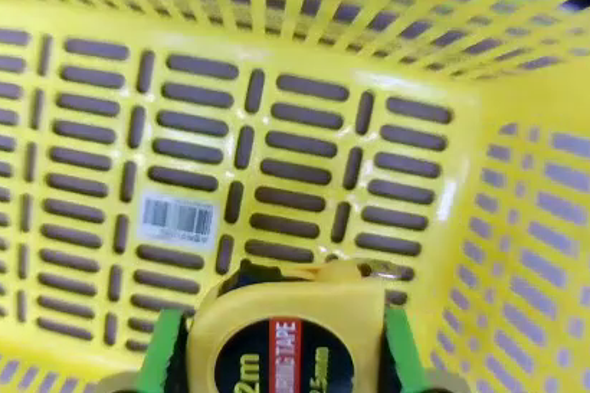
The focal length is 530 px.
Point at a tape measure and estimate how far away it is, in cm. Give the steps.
Pixel: (279, 349)
Edge pixels: (187, 357), (379, 357)
Size in pixels = 379 - 187 = 192 px
Physical size ≈ 4.8 cm
Depth = focal length * physical size / size in pixels = 530 * 4.8 / 192 = 13.2 cm
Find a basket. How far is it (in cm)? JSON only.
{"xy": [74, 146], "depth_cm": 24.8}
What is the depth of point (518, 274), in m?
0.20
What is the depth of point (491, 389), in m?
0.20
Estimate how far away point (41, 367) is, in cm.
25.6
